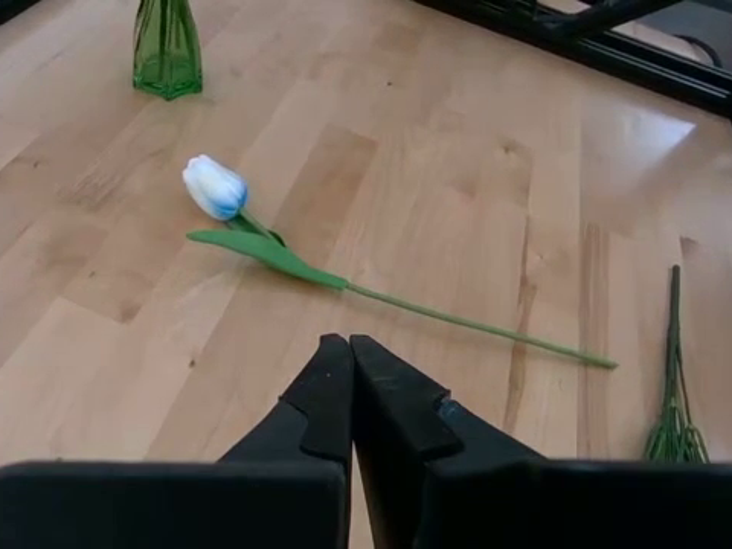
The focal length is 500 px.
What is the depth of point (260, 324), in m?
0.312
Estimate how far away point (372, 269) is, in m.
0.354
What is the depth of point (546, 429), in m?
0.307
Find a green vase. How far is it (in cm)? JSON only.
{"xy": [165, 35], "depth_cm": 38.4}
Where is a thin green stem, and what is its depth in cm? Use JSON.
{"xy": [354, 288], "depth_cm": 33.7}
